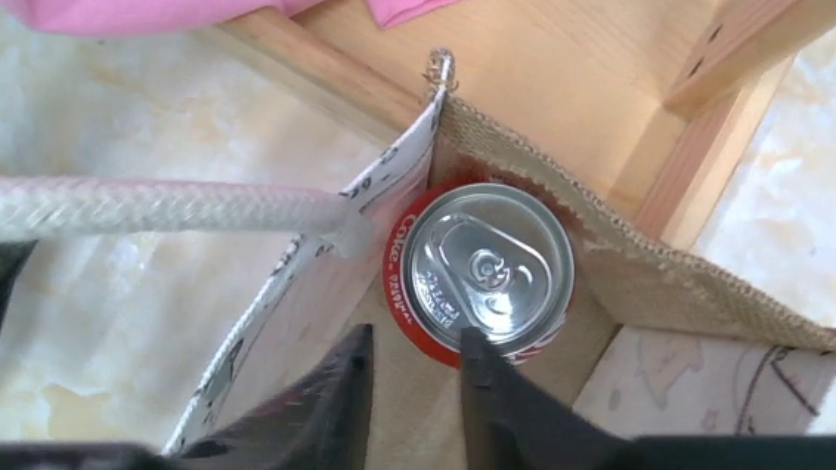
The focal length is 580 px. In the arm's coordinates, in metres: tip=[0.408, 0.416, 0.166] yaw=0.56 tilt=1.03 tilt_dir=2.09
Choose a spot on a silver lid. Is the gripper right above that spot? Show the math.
Silver lid: at (489, 259)
Spot straight below the gripper: (412, 336)
Error right in the picture ≈ 0.024 m
Error up in the picture ≈ 0.023 m
Picture right, in the arm's axes = (cos(yaw), sin(yaw)) = (cos(0.56), sin(0.56)) = (0.847, 0.531)
Picture up, in the arm's axes = (-sin(yaw), cos(yaw)) = (-0.531, 0.847)
Move = error right × picture right + error up × picture up = 0.024 × (0.847, 0.531) + 0.023 × (-0.531, 0.847) = (0.008, 0.032) m
New position = tip + move = (0.408, 0.416) + (0.008, 0.032) = (0.416, 0.448) m
Distance to move = √(0.008² + 0.032²) = 0.033 m
Lined up (within 0.02 m)? 0.033 ≥ 0.02, so no
